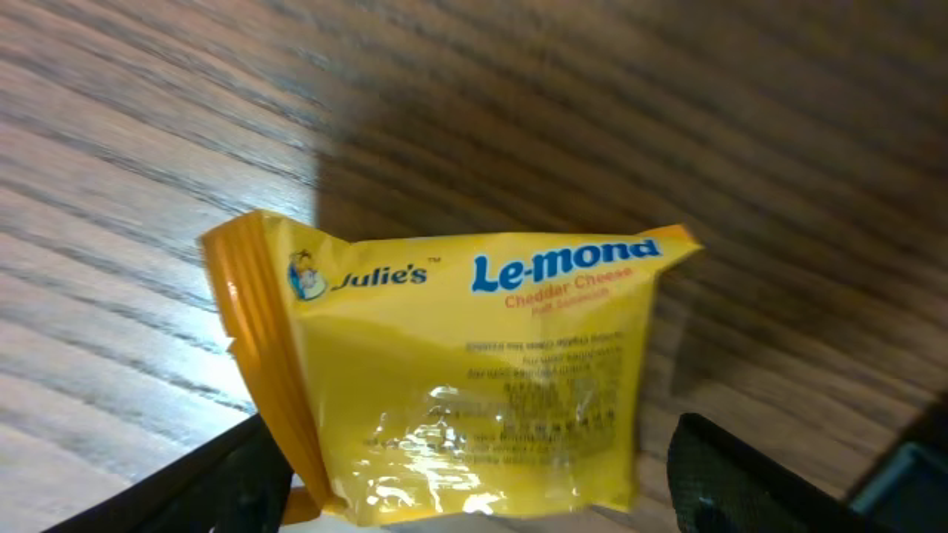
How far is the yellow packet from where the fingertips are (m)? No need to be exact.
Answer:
0.03 metres
